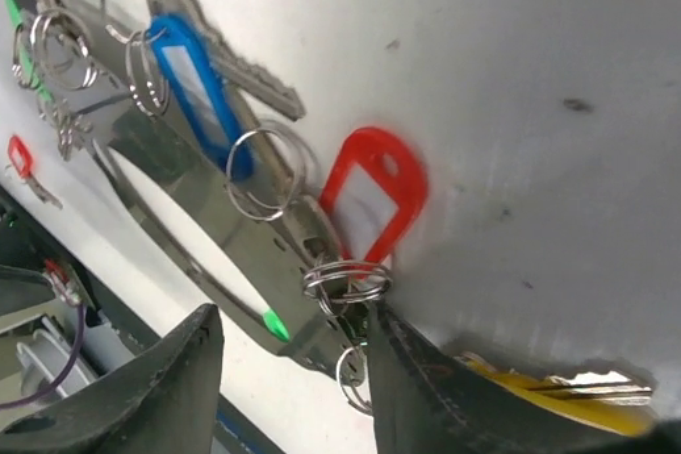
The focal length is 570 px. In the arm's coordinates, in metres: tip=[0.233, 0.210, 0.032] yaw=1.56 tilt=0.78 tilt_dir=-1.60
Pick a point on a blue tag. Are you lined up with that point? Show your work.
Blue tag: at (180, 49)
Going straight down, the gripper lands at: (315, 295)
Offset right in the picture ~ -0.052 m
Offset up in the picture ~ 0.050 m
Picture right, in the arm's axes = (cos(yaw), sin(yaw)) = (cos(1.56), sin(1.56)) = (0.011, 1.000)
Picture up, in the arm's axes = (-sin(yaw), cos(yaw)) = (-1.000, 0.011)
Move = offset right * picture right + offset up * picture up = -0.052 * (0.011, 1.000) + 0.050 * (-1.000, 0.011) = (-0.051, -0.051) m
Goal = tip + move = (0.233, 0.210) + (-0.051, -0.051) = (0.182, 0.159) m
Distance to move = sqrt((-0.051)**2 + (-0.051)**2) = 0.072 m
Lined up (within 0.02 m)? 0.072 >= 0.02, so no
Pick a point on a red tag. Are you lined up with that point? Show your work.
Red tag: at (374, 153)
Going straight down, the gripper lands at: (315, 295)
Offset right in the picture ~ 0.007 m
Offset up in the picture ~ 0.049 m
Picture right, in the arm's axes = (cos(yaw), sin(yaw)) = (cos(1.56), sin(1.56)) = (0.011, 1.000)
Picture up, in the arm's axes = (-sin(yaw), cos(yaw)) = (-1.000, 0.011)
Move = offset right * picture right + offset up * picture up = 0.007 * (0.011, 1.000) + 0.049 * (-1.000, 0.011) = (-0.049, 0.008) m
Goal = tip + move = (0.233, 0.210) + (-0.049, 0.008) = (0.184, 0.218) m
Distance to move = sqrt((-0.049)**2 + 0.008**2) = 0.050 m
Lined up (within 0.02 m)? 0.050 >= 0.02, so no
